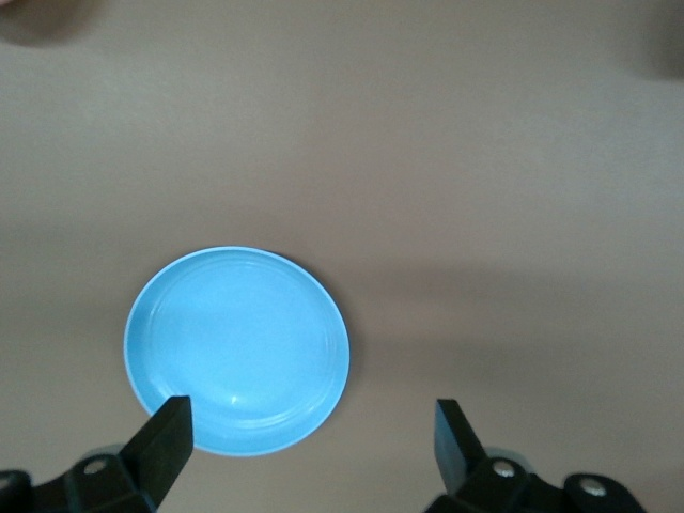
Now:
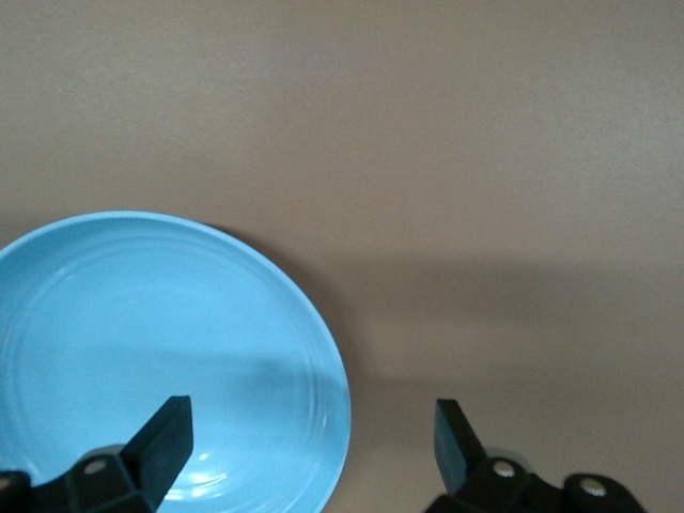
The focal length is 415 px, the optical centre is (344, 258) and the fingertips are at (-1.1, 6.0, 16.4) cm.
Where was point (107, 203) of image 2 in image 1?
[211, 241]
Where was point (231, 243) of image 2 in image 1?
[282, 261]
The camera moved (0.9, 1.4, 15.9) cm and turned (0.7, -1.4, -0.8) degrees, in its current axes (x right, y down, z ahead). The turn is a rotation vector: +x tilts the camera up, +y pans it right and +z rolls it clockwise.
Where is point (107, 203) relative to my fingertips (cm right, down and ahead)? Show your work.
Match in image 1: (211, 241)
Lens distortion: small
With the camera's turn undone = (211, 241) rotated by (-0.7, 1.4, 0.8) degrees = (222, 244)
Parallax in x = 222 − 107 = 115 px
Pixels from centre = 222 − 344 = -122 px
Depth = (focal length × move right − pixels from centre × move ahead) ÷ parallax = (415 × 0.9 − (-122) × 15.9) ÷ 115 = (373.5 − (-1939.8)) ÷ 115 = 2313.3 ÷ 115 = 20.1 cm
Right of the camera = (x − centre x) × depth ÷ focal length = (107 − 344) × 20.1 ÷ 415 = -11.5 cm
Down from the camera = (y − centre y) × depth ÷ focal length = (203 − 258) × 20.1 ÷ 415 = -2.7 cm
Offset = (right, down, depth) − fingertips = (-11.5, -2.7, 20.1) − (-1.1, 6.0, 16.4) = (-10.4, -8.7, 3.7) cm
Between the fingers? no
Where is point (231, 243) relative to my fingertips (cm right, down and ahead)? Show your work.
Match in image 1: (282, 261)
Lens distortion: small
With the camera's turn undone = (282, 261) rotated by (-0.7, 1.4, 0.8) degrees = (292, 265)
Parallax in x = 292 − 231 = 61 px
Pixels from centre = 292 − 344 = -52 px
Depth = (focal length × move right − pixels from centre × move ahead) ÷ parallax = (415 × 0.9 − (-52) × 15.9) ÷ 61 = (373.5 − (-826.8)) ÷ 61 = 1200.3 ÷ 61 = 19.7 cm
Right of the camera = (x − centre x) × depth ÷ focal length = (231 − 344) × 19.7 ÷ 415 = -5.4 cm
Down from the camera = (y − centre y) × depth ÷ focal length = (243 − 258) × 19.7 ÷ 415 = -0.7 cm
Offset = (right, down, depth) − fingertips = (-5.4, -0.7, 19.7) − (-1.1, 6.0, 16.4) = (-4.3, -6.7, 3.3) cm
Between the fingers? no
